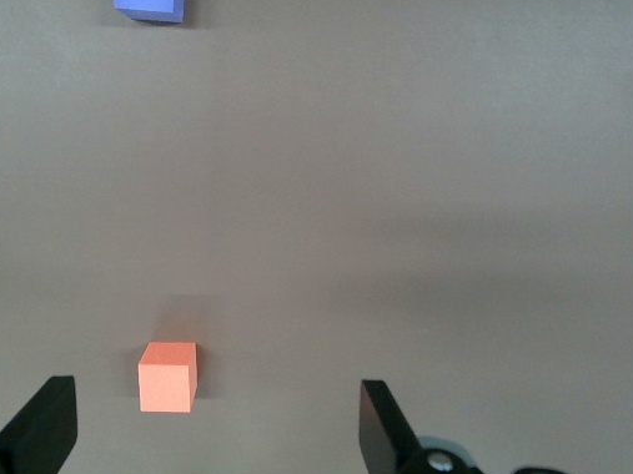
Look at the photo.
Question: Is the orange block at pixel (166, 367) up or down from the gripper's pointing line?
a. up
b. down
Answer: b

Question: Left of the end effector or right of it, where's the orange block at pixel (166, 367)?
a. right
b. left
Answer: b

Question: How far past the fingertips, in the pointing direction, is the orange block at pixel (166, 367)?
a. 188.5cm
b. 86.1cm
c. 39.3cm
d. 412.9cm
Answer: c

